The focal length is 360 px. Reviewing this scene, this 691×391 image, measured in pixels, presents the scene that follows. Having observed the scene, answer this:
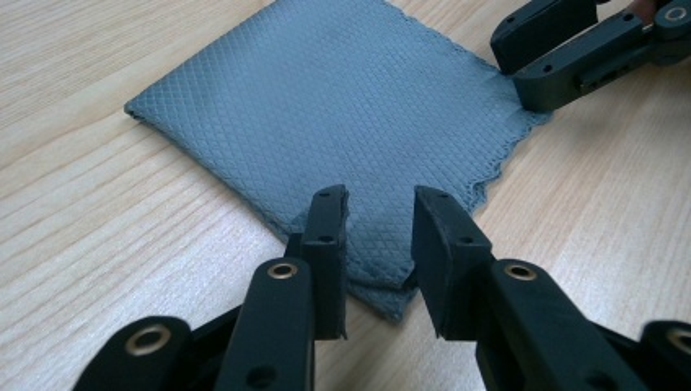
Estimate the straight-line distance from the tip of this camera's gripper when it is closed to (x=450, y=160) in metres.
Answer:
0.04

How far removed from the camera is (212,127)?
0.419 ft

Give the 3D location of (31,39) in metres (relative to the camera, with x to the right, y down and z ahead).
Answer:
(-0.136, -0.068, 0.152)

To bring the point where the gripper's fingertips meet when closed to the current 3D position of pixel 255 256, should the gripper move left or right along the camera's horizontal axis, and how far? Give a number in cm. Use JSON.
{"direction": "left", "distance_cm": 3.8}

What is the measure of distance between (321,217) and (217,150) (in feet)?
0.20

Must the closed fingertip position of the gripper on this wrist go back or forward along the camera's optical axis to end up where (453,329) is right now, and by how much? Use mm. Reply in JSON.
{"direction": "back", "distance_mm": 39}

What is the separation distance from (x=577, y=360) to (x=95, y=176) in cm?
14.2

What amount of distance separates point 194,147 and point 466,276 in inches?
3.90

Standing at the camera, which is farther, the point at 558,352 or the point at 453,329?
the point at 453,329

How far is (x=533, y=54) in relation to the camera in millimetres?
153

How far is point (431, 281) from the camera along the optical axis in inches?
3.17

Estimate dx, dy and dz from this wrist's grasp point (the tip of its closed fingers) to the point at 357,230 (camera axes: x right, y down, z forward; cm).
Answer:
(-0.6, 0.2, -1.3)

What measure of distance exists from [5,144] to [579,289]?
0.20 m

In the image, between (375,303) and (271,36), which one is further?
(271,36)

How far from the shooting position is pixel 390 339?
10.1cm

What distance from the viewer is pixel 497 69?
16.0 cm

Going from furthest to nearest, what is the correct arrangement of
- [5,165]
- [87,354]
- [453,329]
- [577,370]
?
[5,165] → [87,354] → [453,329] → [577,370]

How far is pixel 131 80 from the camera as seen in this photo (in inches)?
5.69

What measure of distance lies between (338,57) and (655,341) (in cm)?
13.9

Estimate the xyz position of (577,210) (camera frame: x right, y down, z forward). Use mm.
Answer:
(84, 5, 128)

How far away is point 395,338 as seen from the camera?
10.2 centimetres

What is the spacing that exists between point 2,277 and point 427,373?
125 mm

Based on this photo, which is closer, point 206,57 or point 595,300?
point 595,300

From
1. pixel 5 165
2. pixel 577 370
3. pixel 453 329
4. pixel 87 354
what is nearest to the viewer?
pixel 577 370

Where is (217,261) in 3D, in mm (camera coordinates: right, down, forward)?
(-40, 20, 110)

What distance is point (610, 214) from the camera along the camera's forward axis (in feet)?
0.42

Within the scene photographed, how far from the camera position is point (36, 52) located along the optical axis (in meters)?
0.15
